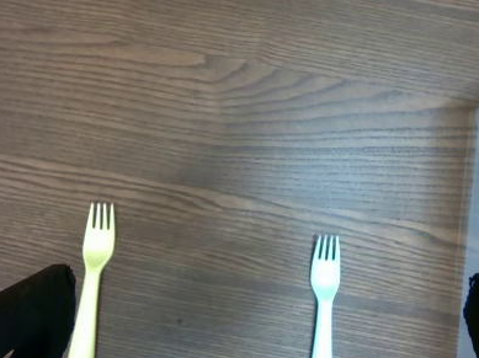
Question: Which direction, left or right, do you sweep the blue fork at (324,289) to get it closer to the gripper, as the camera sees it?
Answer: Left

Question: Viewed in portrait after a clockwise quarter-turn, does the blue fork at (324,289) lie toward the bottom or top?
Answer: Bottom

